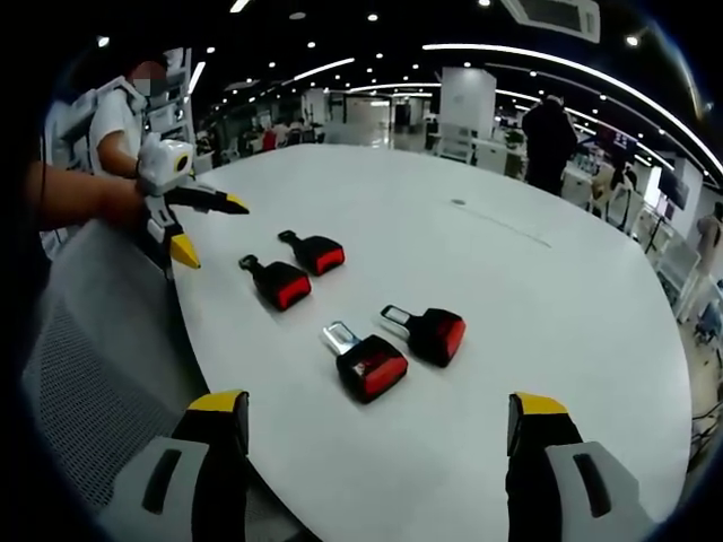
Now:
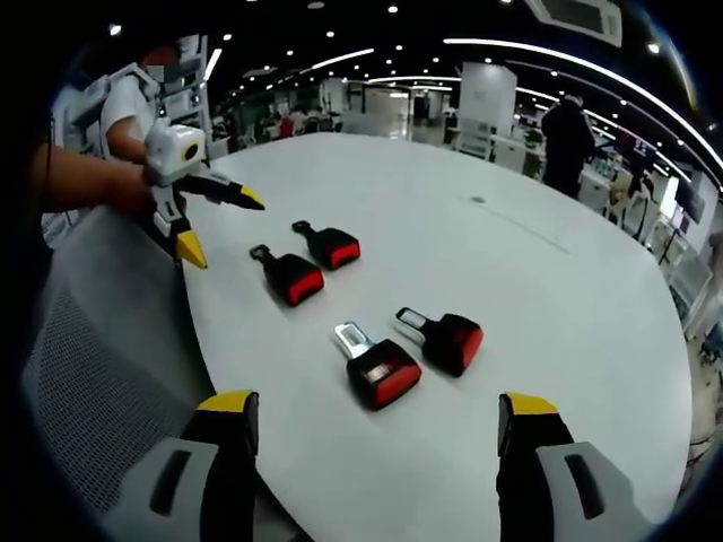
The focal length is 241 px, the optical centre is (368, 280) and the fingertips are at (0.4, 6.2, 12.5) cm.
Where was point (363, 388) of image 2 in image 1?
[352, 383]
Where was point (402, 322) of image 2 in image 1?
[387, 319]
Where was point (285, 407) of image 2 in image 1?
[276, 406]
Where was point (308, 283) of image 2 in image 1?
[296, 289]
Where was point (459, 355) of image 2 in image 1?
[443, 346]
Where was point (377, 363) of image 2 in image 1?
[364, 359]
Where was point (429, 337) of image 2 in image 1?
[414, 331]
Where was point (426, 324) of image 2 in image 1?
[410, 320]
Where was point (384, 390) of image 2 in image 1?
[373, 383]
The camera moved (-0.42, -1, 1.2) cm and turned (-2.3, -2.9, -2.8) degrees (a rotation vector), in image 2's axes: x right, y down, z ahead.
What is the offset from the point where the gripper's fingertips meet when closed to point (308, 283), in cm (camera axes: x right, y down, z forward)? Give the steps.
Same point in image 1: (296, 289)
Lens distortion: small
With the camera's turn undone = (296, 289) rotated by (2.3, 2.9, 2.8) degrees = (309, 276)
Parallax in y = 276 − 283 = -7 px, too small to triangulate
Depth ≈ 26.7 cm
Right of the camera ≈ -6.8 cm
Down from the camera ≈ 0.4 cm
From the fingertips = (right, down, depth) − fingertips = (-6.8, 0.4, 26.7) − (0.4, 6.2, 12.5) = (-7.2, -5.8, 14.2) cm
Between the fingers? no
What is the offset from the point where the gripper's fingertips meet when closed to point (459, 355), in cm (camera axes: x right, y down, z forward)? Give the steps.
Same point in image 1: (443, 346)
Lens distortion: too large to triangulate
Depth ≈ 19.6 cm
Right of the camera ≈ 8.0 cm
Down from the camera ≈ 6.6 cm
From the fingertips = (right, down, depth) − fingertips = (8.0, 6.6, 19.6) − (0.4, 6.2, 12.5) = (7.6, 0.4, 7.1) cm
Between the fingers? no
